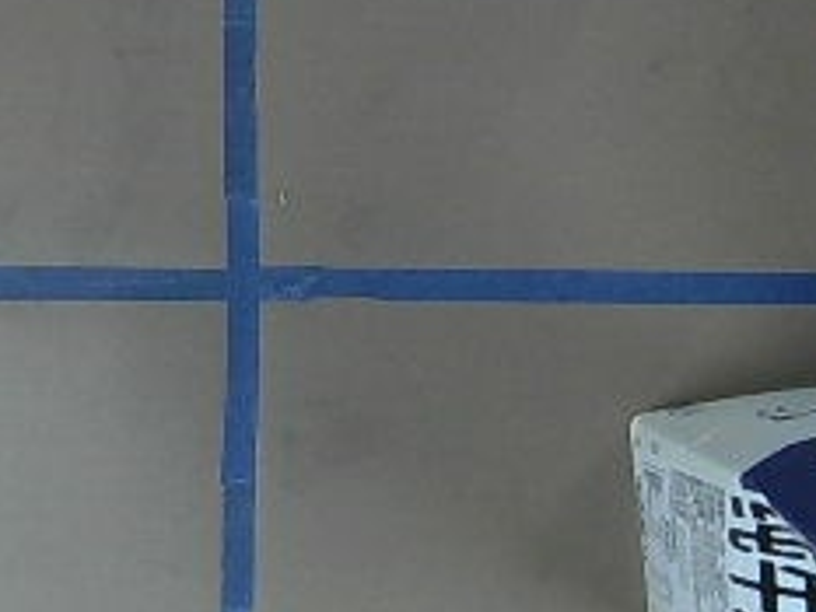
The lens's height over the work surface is fifty centimetres.
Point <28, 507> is zero centimetres above the work surface.
